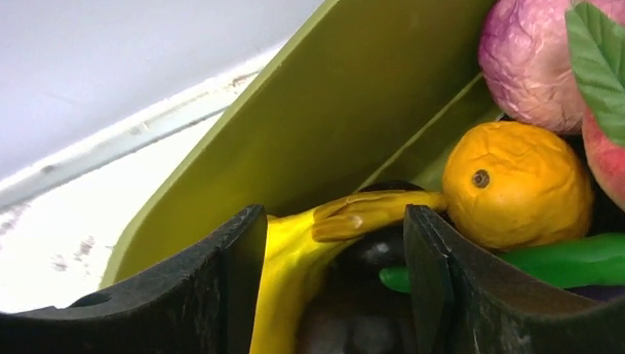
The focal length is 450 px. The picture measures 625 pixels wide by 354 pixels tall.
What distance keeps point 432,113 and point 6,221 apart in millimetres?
535

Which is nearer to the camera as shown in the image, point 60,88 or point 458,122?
point 458,122

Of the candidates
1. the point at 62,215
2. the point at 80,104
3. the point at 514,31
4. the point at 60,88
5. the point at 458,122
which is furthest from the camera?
the point at 62,215

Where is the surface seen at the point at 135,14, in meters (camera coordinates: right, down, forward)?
(-0.127, -0.118, 0.330)

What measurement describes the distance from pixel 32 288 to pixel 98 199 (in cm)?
12.8

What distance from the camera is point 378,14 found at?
153 millimetres

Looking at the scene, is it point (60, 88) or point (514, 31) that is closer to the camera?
point (514, 31)

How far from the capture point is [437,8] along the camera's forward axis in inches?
6.49

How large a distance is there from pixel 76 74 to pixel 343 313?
0.332 metres

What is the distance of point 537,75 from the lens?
0.524ft

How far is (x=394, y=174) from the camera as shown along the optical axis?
244mm

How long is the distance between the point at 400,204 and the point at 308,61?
6.0 centimetres

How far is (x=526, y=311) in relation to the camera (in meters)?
0.060

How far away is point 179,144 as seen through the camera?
1.382ft

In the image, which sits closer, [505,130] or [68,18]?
[505,130]

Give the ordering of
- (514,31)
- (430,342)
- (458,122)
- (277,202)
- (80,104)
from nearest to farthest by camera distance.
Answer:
(430,342), (514,31), (277,202), (458,122), (80,104)

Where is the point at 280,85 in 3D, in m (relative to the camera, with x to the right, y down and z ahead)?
(-0.011, -0.032, 0.157)

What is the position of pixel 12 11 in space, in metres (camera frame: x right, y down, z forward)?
(-0.198, -0.110, 0.309)

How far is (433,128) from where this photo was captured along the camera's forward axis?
9.18 inches

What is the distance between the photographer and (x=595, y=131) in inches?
5.18

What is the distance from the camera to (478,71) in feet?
0.708

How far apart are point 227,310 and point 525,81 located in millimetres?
135

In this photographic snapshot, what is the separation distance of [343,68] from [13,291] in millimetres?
512
